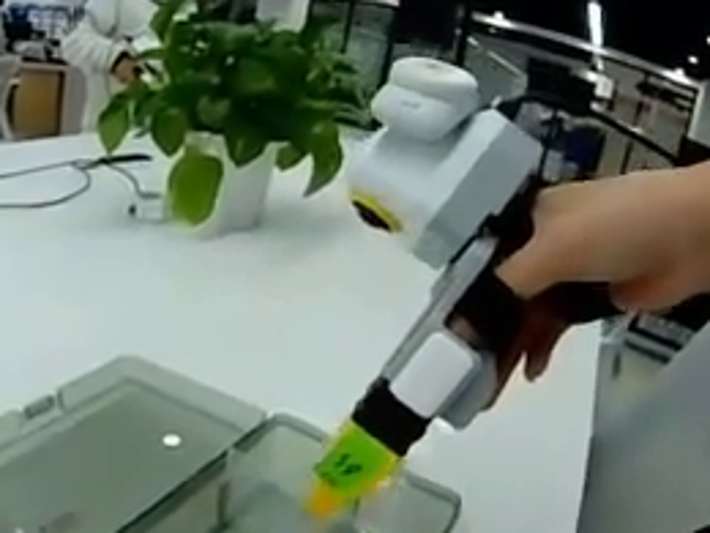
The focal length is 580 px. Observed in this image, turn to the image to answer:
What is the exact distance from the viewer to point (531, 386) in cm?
52.2

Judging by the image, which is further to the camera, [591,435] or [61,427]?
[591,435]

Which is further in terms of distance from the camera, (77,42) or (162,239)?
(77,42)

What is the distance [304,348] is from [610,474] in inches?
10.88

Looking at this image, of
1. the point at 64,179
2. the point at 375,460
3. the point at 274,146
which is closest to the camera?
the point at 375,460

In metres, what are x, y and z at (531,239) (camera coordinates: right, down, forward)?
(0.073, -0.013, 0.232)

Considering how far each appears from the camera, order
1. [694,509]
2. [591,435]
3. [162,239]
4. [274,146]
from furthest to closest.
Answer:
[274,146], [162,239], [591,435], [694,509]

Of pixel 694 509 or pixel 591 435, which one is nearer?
pixel 694 509

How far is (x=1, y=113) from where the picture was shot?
2549mm

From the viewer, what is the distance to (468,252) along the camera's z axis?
22.4 cm

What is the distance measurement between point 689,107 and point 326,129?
572.2 centimetres

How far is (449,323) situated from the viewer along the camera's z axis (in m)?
0.219

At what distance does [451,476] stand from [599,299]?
182 mm

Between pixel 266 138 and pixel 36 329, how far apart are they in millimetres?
384

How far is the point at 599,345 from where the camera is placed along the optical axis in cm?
67.8

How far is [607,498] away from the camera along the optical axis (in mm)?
360

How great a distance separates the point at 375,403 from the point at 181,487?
0.341 feet

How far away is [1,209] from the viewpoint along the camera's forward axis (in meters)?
0.672

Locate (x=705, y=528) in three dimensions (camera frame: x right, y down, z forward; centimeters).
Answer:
(18.4, 12.4, 23.1)

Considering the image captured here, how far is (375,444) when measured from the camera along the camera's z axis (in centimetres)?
22.2

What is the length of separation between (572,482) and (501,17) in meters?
5.968

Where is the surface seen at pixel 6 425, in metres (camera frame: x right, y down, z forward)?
(-0.191, 0.083, 0.266)

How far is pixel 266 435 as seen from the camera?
0.994 ft
